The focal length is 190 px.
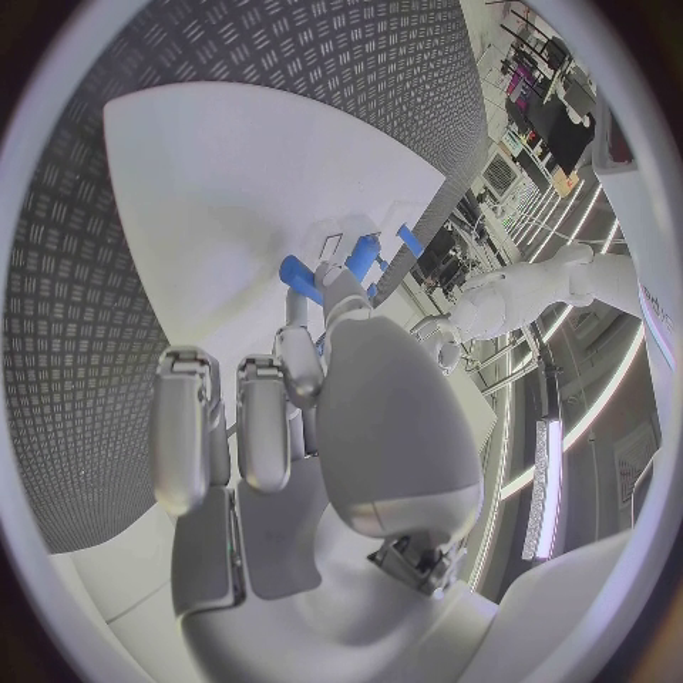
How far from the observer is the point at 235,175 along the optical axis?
0.238ft

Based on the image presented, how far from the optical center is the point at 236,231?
0.097 meters

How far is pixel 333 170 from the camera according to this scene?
113 millimetres

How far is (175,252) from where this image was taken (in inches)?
2.91

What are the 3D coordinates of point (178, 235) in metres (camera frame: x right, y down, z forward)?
(-0.076, -0.041, 0.070)

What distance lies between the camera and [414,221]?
0.968ft

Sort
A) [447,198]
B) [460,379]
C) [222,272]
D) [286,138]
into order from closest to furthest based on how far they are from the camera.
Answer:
[286,138] < [222,272] < [447,198] < [460,379]

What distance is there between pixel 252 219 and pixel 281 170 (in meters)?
0.029

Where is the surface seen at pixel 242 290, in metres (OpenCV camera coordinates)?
(-0.070, -0.031, 0.135)

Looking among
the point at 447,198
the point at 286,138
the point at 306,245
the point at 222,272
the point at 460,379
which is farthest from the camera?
the point at 460,379

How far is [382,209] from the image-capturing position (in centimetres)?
19.7

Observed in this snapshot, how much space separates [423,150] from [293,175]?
16.8cm

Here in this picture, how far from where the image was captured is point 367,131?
10.4cm

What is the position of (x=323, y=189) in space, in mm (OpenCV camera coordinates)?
(-8, -87, 121)

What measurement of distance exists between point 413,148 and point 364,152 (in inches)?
3.10

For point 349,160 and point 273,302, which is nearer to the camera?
point 349,160

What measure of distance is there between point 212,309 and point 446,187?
0.415 m

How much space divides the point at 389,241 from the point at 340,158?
18.9 cm

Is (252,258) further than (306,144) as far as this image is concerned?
Yes

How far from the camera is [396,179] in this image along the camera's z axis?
0.172m

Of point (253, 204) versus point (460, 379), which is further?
point (460, 379)

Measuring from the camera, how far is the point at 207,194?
68 mm

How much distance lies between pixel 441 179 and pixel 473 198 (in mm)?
460
